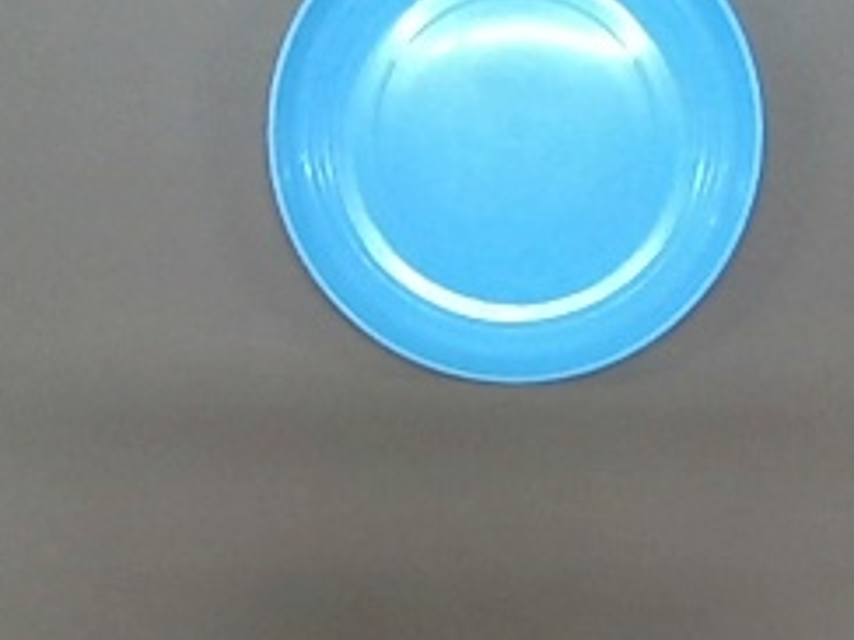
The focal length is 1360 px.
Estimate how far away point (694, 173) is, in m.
0.560
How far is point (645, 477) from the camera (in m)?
0.597
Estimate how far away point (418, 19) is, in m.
0.549
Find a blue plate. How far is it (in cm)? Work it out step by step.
Location: (516, 99)
Edge pixels: (271, 131), (761, 131)
Apparent span = 761 - 271 = 490 px
Real span ≈ 19.7 cm
Depth = focal length × real span / apparent span = 1360 × 19.7 / 490 = 54.7 cm
